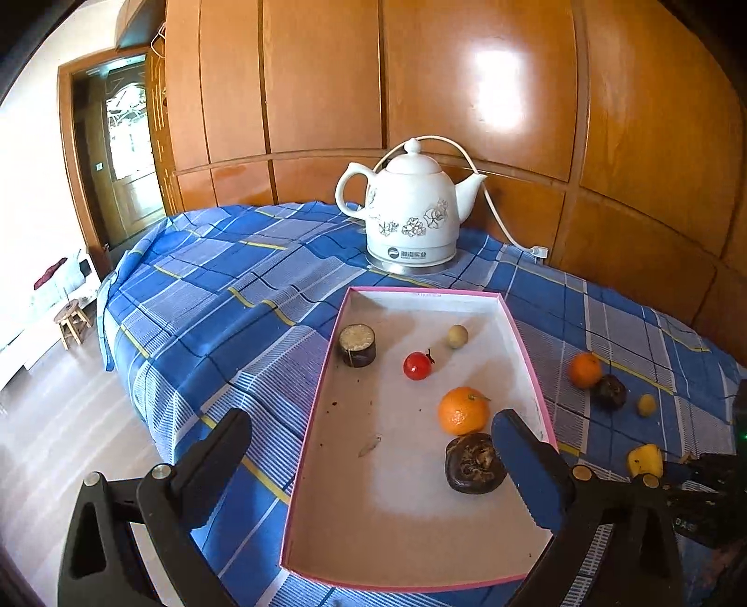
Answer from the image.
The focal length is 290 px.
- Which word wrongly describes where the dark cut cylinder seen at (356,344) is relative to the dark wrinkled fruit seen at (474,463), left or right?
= right
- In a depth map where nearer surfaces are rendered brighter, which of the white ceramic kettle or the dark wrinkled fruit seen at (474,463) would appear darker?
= the white ceramic kettle
